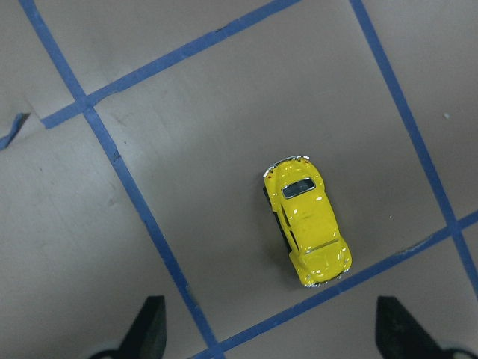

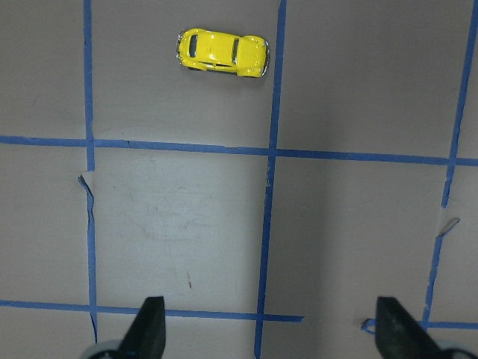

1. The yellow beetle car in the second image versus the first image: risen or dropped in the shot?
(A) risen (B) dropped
(A) risen
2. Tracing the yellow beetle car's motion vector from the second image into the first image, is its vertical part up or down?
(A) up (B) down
(B) down
